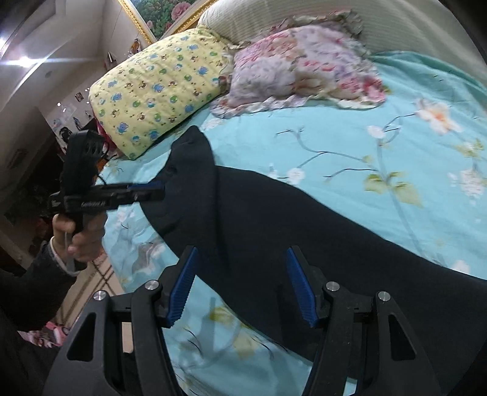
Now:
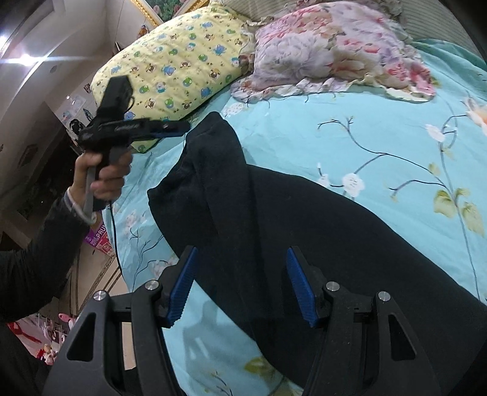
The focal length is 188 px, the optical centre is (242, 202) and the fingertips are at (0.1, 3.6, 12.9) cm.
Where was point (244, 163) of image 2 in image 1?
[214, 165]
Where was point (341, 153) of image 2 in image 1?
[290, 155]
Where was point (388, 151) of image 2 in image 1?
[329, 149]
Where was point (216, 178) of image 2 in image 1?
[193, 178]
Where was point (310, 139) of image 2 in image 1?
[267, 145]
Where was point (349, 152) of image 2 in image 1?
[296, 153]
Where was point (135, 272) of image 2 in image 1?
[124, 256]
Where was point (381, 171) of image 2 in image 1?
[320, 165]
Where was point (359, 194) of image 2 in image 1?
[300, 182]
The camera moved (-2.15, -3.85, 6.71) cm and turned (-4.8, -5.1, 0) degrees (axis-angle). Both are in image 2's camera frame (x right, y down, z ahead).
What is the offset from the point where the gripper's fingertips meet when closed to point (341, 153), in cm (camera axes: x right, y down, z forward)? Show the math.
Match in image 1: (290, 155)
Lens distortion: too large to triangulate
Estimated depth ≈ 20.2 cm
Right of the camera ≈ 12.1 cm
Down from the camera ≈ -5.9 cm
Offset = (right, down, depth) − fingertips = (12.1, -5.9, 20.2) − (0.1, 3.6, 12.9) = (12.0, -9.5, 7.3) cm
Would closing now pinch that exact spot? no
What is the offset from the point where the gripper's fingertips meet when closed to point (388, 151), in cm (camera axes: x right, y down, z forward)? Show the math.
Match in image 1: (329, 149)
Lens distortion: too large to triangulate
Estimated depth ≈ 16.6 cm
Right of the camera ≈ 17.3 cm
Down from the camera ≈ -6.0 cm
Offset = (right, down, depth) − fingertips = (17.3, -6.0, 16.6) − (0.1, 3.6, 12.9) = (17.2, -9.6, 3.7) cm
Would closing now pinch that exact spot? no
